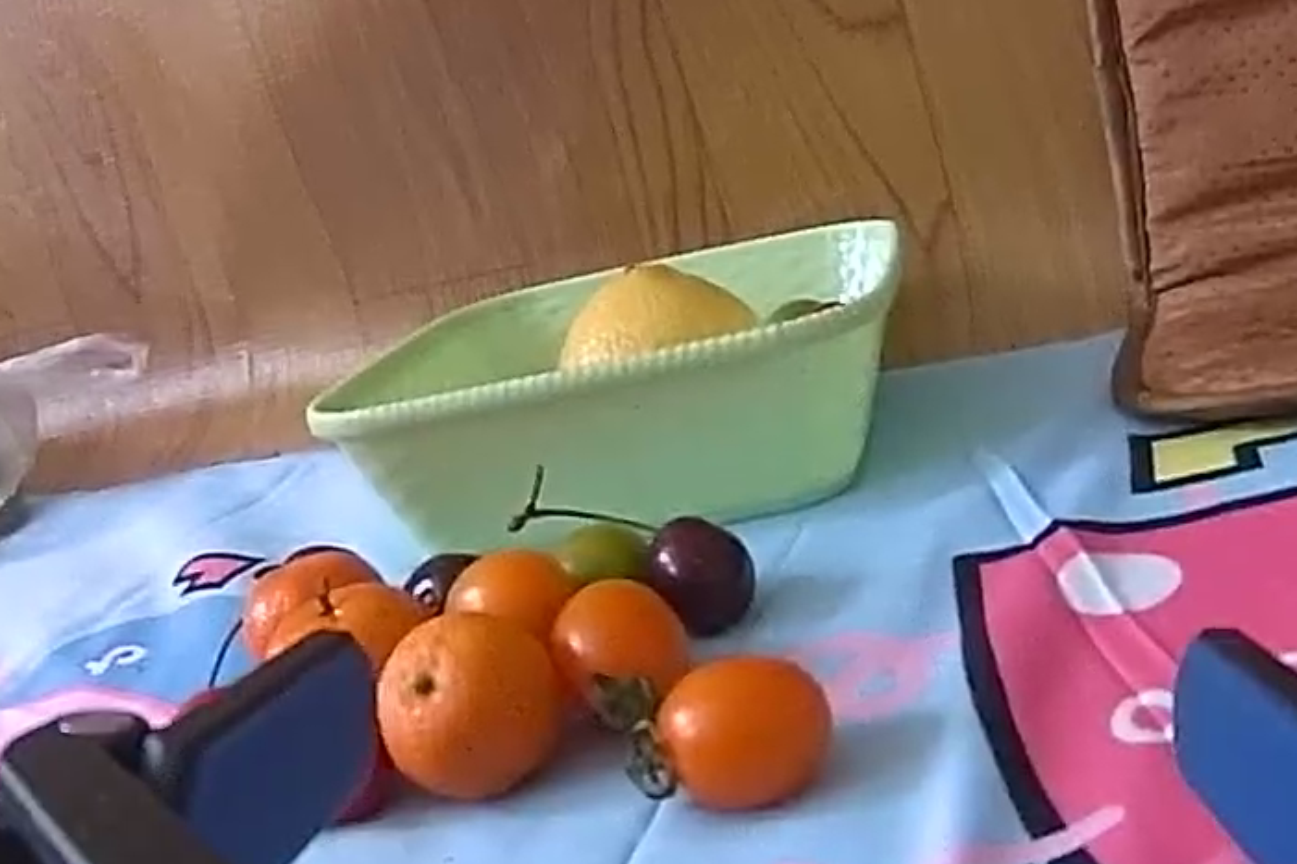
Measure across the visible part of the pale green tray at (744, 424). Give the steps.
Actual span ≈ 14.4 cm
Opposite edges: (353, 460), (880, 352)
Span in the image = √((880 − 353)² + (460 − 352)²) = 538 px
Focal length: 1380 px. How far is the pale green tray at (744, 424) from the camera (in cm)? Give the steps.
Depth = focal length × actual span / span in the image = 1380 × 14.4 / 538 = 36.9 cm
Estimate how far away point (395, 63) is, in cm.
54.1
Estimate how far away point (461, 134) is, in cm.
54.9
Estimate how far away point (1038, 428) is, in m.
0.381
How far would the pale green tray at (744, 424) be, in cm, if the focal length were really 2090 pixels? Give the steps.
Depth = focal length × actual span / span in the image = 2090 × 14.4 / 538 = 55.9 cm
